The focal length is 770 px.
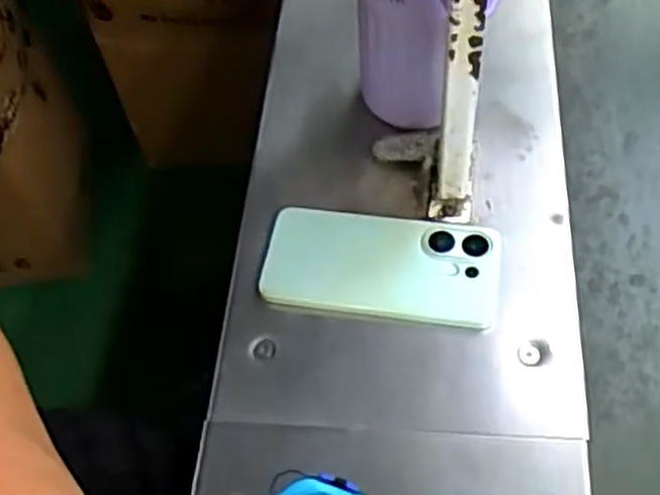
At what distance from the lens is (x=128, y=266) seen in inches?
54.93

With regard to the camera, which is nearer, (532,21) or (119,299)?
(532,21)

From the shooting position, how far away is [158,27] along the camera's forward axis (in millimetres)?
1167

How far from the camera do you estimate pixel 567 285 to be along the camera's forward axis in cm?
53.3

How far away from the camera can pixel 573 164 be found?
0.615 metres

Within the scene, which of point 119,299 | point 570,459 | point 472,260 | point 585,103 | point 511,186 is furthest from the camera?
point 119,299

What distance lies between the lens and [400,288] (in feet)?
1.749

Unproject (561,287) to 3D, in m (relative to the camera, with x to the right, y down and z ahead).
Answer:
(0.159, 0.028, 0.531)

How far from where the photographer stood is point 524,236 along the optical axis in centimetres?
55.7

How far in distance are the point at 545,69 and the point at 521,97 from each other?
4.3 centimetres

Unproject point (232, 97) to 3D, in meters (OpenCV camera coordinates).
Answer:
(-0.157, -0.244, 1.260)

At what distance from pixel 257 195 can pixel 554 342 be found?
242 millimetres

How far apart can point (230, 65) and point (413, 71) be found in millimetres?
691

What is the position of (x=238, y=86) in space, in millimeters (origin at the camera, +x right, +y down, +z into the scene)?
(-147, -258, 1242)

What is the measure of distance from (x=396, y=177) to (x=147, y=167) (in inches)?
35.16

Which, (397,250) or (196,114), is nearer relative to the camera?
(397,250)

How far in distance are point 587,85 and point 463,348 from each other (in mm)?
289

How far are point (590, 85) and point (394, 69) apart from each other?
0.637ft

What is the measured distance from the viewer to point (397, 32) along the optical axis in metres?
0.545

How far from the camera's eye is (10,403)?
32.2cm

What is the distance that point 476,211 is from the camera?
22.42 inches

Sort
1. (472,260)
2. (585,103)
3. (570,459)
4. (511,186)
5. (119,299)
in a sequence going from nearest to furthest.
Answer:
1. (570,459)
2. (472,260)
3. (511,186)
4. (585,103)
5. (119,299)
